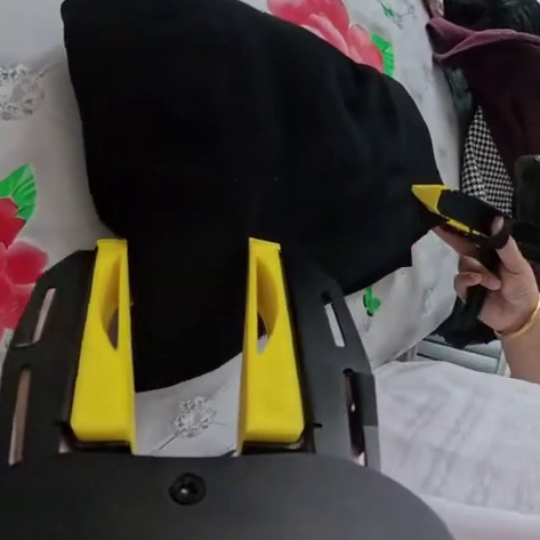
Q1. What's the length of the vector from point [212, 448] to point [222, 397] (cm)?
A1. 4.0 centimetres

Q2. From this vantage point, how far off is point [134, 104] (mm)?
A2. 106 millimetres

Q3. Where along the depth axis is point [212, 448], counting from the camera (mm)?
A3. 198 millimetres

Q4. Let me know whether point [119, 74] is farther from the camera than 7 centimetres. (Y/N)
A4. Y

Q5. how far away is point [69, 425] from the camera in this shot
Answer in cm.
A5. 5.7 centimetres

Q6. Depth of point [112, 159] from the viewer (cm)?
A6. 11.5 centimetres

